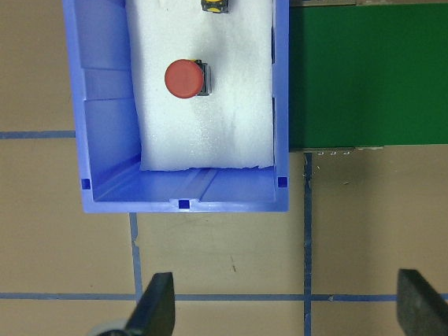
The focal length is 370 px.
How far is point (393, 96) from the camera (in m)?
0.393
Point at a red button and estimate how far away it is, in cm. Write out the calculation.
Position in the image: (184, 74)
Edges: (164, 78), (203, 78)
Span in pixels = 203 - 164 = 39 px
Physical span ≈ 3.8 cm
Distance = focal length * physical span / span in pixels = 370 * 3.8 / 39 = 36.1 cm
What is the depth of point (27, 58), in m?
0.468
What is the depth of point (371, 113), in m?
0.396
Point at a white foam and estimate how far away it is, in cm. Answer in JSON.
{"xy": [221, 129], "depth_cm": 44.4}
